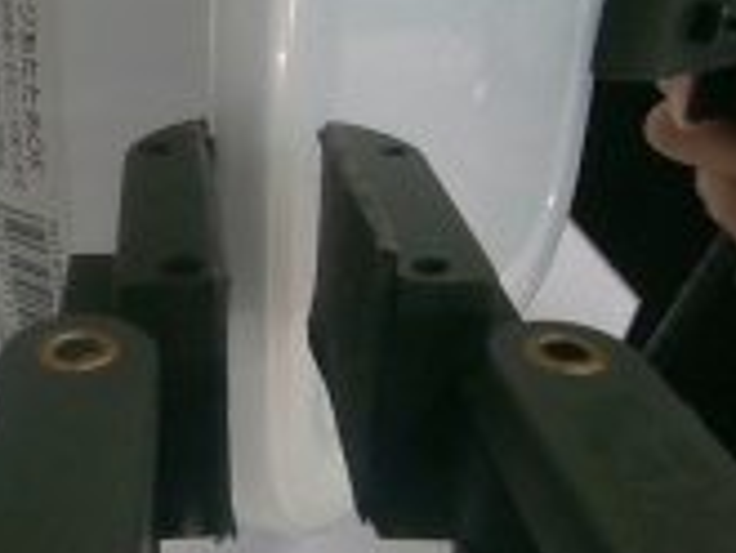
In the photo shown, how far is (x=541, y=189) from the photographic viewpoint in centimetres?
20.7

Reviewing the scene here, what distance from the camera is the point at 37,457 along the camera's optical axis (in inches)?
2.41

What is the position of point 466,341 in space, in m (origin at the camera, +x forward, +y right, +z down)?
(0.080, 0.007, 0.005)

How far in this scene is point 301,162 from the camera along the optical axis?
116 mm

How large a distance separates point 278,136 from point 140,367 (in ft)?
0.154

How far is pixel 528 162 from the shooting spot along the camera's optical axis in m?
0.202

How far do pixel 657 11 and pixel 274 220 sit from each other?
0.122 m

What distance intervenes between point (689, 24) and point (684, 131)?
70mm

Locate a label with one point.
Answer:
(2, 51)

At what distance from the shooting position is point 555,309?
1.704 ft

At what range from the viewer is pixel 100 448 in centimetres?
6.3

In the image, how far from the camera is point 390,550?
0.340m

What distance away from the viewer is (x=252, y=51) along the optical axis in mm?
110

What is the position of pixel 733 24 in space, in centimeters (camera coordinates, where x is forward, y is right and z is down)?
(21.2, 7.4, -5.2)
